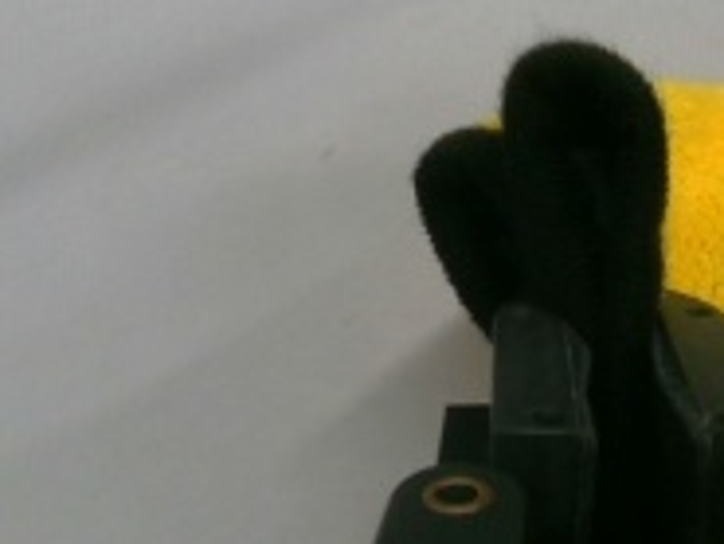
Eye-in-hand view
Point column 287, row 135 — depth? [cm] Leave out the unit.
17.4
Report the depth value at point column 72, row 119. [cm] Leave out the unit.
17.5
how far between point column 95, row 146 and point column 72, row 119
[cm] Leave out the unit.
0.8
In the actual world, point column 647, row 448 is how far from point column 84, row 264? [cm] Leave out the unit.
11.1
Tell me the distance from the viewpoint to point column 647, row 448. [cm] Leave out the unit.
8.3
